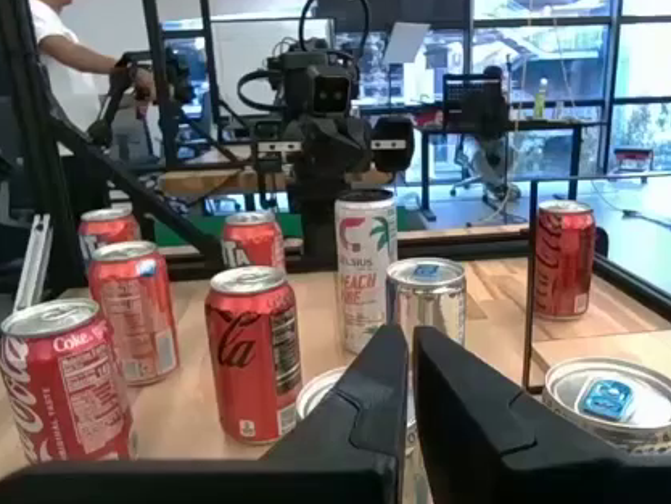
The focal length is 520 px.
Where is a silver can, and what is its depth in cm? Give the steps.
Location: (427, 284)
Edge pixels: (386, 301), (465, 301)
Size in the image = 465 - 386 = 79 px
Physical size ≈ 5.0 cm
Depth = focal length × physical size / size in the image = 520 × 5.0 / 79 = 32.9 cm
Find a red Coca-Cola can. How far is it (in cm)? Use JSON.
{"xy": [58, 363], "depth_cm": 30.2}
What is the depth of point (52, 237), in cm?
71.5
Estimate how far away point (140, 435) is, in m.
0.402
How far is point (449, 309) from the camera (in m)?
0.324
